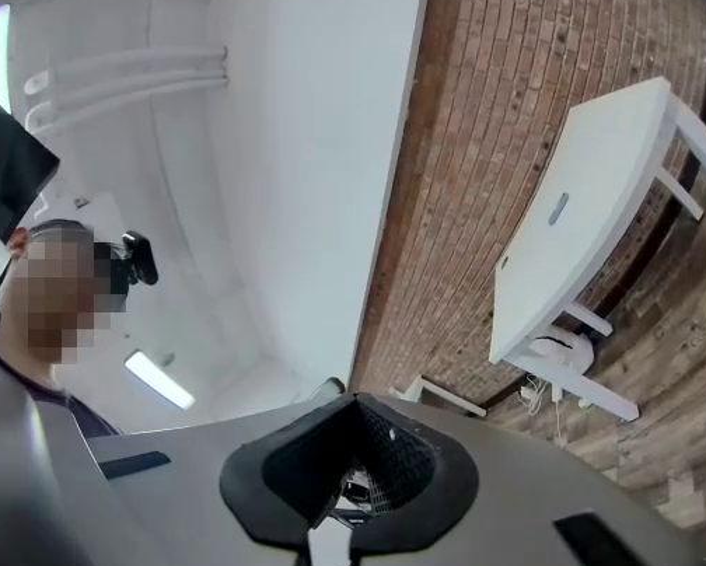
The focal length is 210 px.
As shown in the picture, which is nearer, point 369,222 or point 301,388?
point 369,222

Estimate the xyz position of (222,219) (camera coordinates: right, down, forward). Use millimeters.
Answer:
(-1284, -637, 1850)

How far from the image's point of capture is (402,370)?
6.235 feet

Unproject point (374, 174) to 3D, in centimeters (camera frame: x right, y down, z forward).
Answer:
(10.5, -52.5, 96.3)

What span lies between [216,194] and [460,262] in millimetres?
2066

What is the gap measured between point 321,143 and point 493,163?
839mm

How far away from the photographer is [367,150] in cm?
91.2

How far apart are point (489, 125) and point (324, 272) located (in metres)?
1.289

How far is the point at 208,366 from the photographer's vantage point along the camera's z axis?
2.447 meters

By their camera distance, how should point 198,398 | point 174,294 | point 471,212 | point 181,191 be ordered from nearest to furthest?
point 471,212 < point 181,191 < point 174,294 < point 198,398

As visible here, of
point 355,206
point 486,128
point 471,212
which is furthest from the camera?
point 355,206

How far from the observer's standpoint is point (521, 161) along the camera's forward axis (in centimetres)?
69.4

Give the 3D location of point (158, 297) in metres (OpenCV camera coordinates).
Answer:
(-1.864, 0.125, 1.608)

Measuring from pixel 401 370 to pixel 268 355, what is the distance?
2.460 meters

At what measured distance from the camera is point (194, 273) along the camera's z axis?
184.0cm

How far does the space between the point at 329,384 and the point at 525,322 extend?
0.515 meters

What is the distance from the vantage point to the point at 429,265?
1.209m

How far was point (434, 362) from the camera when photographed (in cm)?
161.6

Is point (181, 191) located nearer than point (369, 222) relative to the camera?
No

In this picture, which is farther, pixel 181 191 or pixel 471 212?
pixel 181 191

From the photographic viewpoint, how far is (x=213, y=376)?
260.6 centimetres

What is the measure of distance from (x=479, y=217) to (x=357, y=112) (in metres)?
0.754

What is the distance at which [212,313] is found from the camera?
2217 mm
